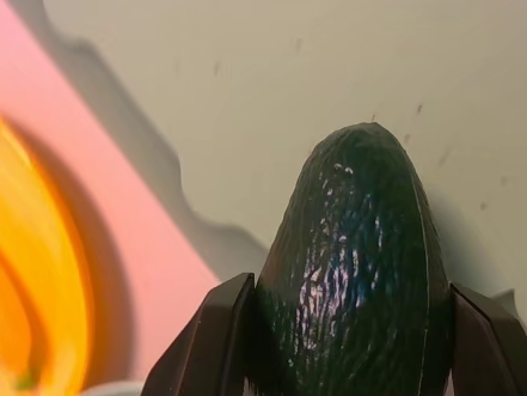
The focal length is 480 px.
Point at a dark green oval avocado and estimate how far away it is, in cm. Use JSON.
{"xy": [349, 363], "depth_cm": 9.8}
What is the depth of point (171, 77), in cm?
19.5
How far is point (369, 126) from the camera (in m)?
0.118
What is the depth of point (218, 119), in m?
0.191
